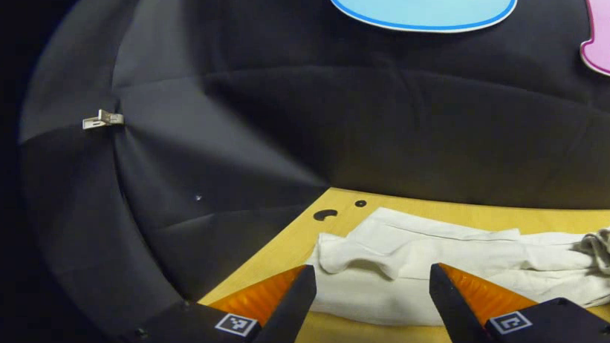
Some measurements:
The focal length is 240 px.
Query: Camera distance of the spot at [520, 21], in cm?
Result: About 14.3 centimeters.
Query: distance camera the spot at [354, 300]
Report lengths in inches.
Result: About 8.7 inches.
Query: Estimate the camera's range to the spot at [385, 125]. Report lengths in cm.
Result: About 34.6 centimeters.
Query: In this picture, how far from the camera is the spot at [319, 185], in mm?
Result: About 520 millimeters.
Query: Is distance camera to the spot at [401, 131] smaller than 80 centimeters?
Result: Yes.
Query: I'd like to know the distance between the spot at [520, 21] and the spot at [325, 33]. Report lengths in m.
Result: About 0.276 meters.
